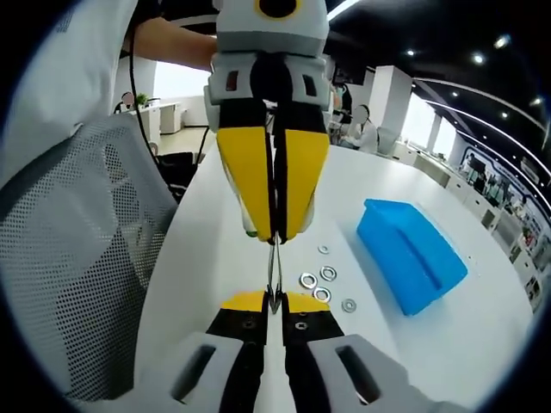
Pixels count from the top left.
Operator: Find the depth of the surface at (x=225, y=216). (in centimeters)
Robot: 24.1
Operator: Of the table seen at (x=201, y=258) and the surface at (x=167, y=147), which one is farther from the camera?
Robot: surface at (x=167, y=147)
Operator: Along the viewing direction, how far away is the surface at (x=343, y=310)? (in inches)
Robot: 5.9
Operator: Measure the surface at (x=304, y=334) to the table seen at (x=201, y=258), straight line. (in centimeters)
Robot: 14.5
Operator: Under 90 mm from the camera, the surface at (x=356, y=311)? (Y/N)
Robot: N.
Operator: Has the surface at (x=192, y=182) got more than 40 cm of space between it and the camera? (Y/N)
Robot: N.
